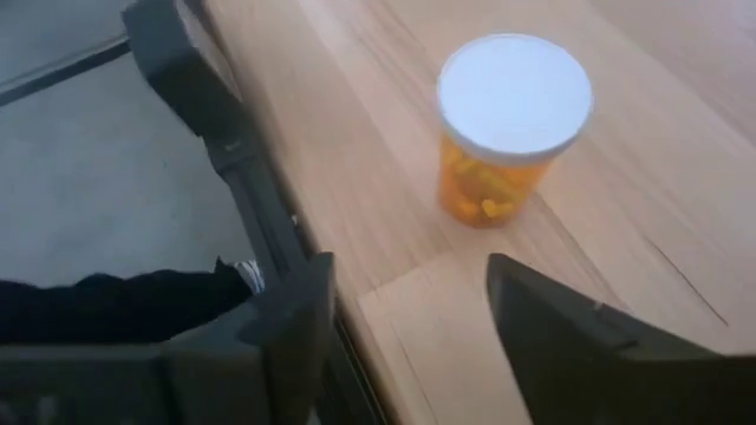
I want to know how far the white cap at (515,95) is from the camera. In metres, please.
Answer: 0.106 m
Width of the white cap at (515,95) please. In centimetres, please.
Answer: 4.2 cm
